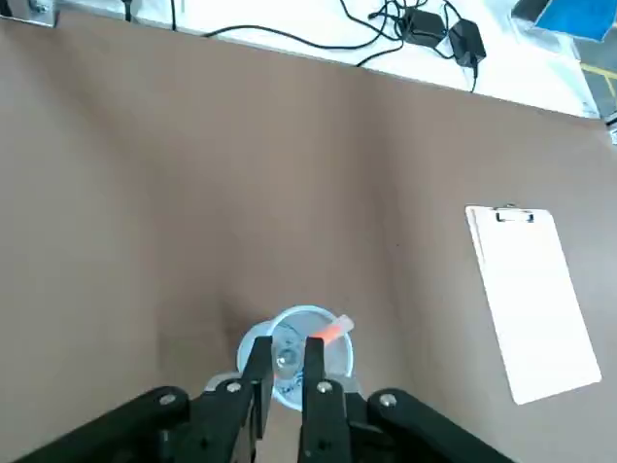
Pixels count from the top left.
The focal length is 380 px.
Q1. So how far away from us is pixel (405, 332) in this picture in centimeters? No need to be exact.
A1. 50

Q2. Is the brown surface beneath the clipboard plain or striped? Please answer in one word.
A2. Plain

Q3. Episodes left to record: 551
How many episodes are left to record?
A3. There are 551 episodes left to record.

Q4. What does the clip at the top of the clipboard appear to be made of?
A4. The clip appears to be made of metal.

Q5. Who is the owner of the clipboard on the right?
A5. The photo does not show who owns the clipboard, so I cannot tell.

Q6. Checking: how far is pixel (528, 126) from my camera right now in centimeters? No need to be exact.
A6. 78

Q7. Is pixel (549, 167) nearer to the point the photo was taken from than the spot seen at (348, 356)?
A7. No.

